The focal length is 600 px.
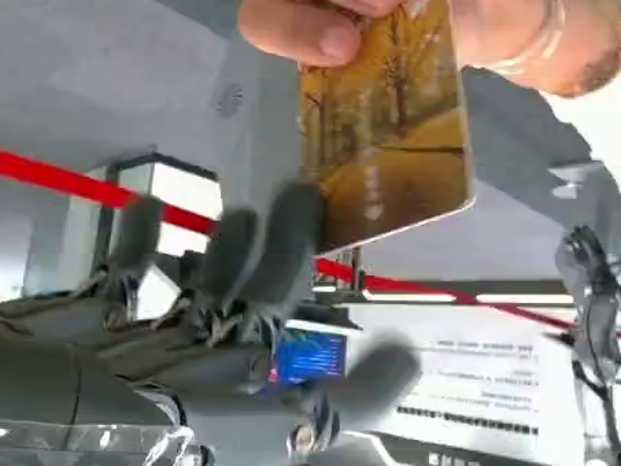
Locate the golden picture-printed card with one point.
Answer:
(388, 87)

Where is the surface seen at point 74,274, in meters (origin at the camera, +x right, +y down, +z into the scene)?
(-1.596, 0.284, 3.908)

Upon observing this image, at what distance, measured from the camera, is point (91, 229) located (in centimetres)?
390.8

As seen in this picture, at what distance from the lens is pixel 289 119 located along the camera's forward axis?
1415 millimetres

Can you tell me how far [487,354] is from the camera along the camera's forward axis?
6.901 metres

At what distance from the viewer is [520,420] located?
22.123 ft

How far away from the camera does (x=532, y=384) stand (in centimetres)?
673.6

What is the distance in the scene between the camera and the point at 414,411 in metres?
7.092

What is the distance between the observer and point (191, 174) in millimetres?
3609

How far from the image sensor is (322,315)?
1372 mm
